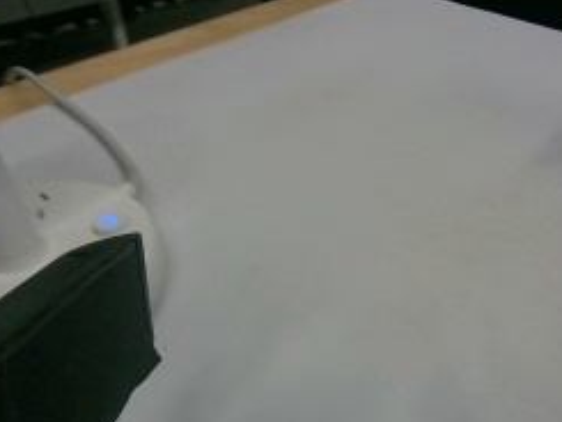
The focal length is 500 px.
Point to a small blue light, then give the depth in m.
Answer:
(106, 221), 0.247 m

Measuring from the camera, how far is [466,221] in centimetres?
28.6

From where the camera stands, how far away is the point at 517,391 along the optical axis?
20.0 centimetres

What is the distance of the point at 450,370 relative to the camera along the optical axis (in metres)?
0.210

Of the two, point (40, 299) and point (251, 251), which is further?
point (251, 251)

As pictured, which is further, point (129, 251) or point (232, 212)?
point (232, 212)

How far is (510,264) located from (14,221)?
238 millimetres

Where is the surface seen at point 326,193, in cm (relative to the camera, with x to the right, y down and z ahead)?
(3.0, -1.1, 31.1)

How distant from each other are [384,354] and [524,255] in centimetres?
10.7

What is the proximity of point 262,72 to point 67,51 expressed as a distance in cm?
147.2

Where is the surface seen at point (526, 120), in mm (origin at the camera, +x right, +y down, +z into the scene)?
(196, -73, 378)

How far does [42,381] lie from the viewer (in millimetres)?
66

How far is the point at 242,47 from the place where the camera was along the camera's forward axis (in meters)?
0.491

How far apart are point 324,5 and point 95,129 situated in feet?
1.190

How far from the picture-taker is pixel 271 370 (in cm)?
21.5

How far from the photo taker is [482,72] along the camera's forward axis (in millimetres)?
445

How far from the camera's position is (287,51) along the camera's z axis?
48.2cm

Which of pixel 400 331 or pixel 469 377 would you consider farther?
pixel 400 331
